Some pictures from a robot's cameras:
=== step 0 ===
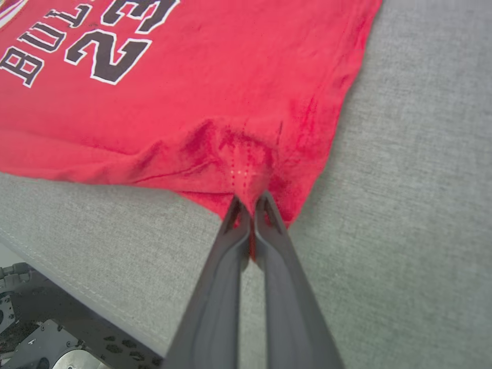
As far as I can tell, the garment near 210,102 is 15.8 centimetres from the camera.
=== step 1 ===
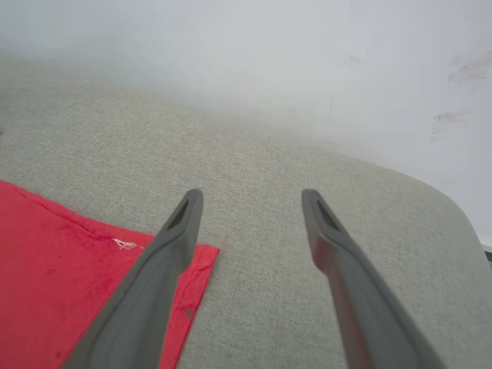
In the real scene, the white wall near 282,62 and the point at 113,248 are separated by 41.5 centimetres, point to point.
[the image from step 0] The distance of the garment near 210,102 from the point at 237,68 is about 3.0 centimetres.
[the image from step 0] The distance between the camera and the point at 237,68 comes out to 16.2 centimetres.
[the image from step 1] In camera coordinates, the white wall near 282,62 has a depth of 45.8 centimetres.
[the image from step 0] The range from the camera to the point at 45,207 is 18.7 centimetres.
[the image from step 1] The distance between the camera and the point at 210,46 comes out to 47.1 centimetres.
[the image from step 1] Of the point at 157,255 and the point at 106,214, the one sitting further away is the point at 106,214.
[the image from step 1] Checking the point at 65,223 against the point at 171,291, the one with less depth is the point at 171,291.
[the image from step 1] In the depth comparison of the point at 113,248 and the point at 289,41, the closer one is the point at 113,248.
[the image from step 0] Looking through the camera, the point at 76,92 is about 19.1 centimetres away.
